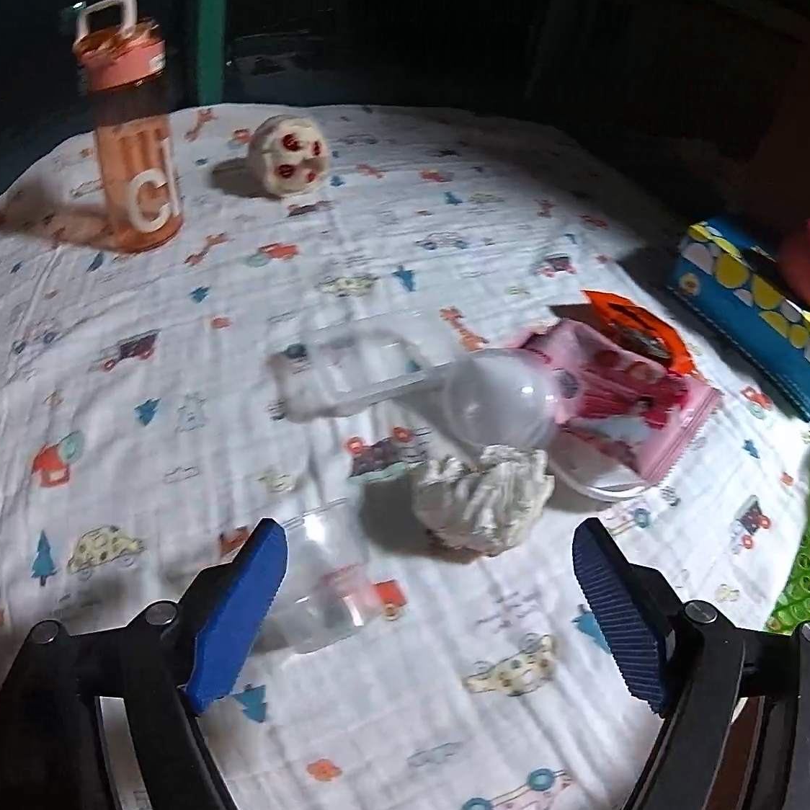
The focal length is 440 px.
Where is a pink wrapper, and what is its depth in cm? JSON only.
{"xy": [633, 400], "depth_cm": 22.7}
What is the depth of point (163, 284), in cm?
30.6
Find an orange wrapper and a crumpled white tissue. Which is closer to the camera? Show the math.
Orange wrapper: at (636, 328), depth ≈ 31.5 cm
Crumpled white tissue: at (485, 498), depth ≈ 18.7 cm
Compare the depths: 18.7 < 31.5
Closer to the camera: crumpled white tissue
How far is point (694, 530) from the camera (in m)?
0.24
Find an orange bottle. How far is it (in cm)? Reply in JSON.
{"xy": [131, 142], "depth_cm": 25.2}
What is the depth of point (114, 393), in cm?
23.8
